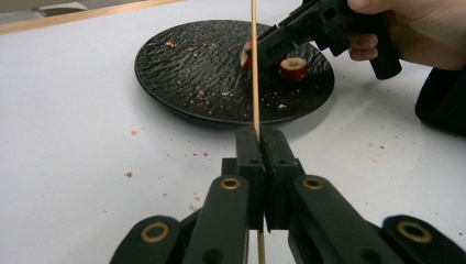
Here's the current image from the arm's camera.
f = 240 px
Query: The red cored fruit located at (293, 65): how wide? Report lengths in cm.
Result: 2.8 cm.
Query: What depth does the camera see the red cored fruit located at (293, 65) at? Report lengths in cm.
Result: 25.3 cm.
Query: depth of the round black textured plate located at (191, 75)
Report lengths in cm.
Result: 24.9 cm.
